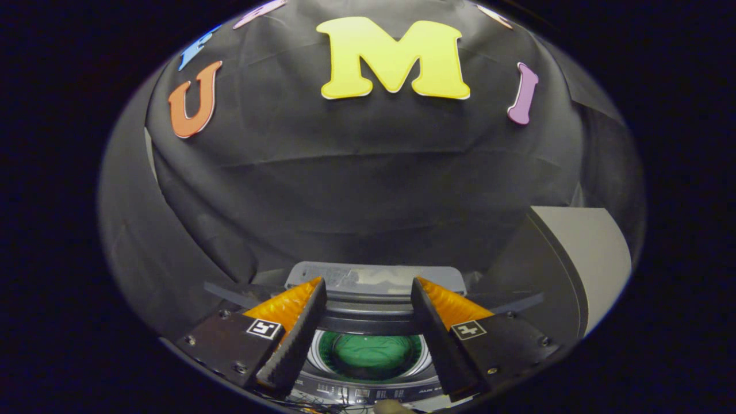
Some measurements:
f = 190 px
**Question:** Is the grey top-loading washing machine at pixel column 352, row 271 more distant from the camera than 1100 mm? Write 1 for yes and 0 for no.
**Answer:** I can't tell, because I don't see any grey top-loading washing machine.

